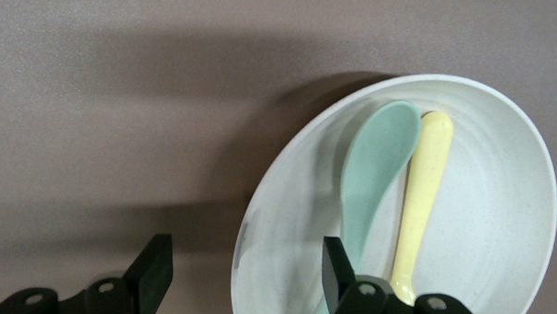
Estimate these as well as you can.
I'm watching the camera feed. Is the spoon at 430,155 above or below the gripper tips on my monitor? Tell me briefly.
The spoon at 430,155 appears above the gripper tips in the camera image.
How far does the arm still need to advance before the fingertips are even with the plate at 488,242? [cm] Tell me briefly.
It's 6.8 centimetres.
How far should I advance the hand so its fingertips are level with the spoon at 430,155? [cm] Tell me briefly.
That'd be 4.0 centimetres.
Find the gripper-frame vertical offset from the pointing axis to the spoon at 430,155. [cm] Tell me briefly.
Jog 4.4 centimetres up.
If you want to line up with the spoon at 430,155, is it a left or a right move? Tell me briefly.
Looks like right.
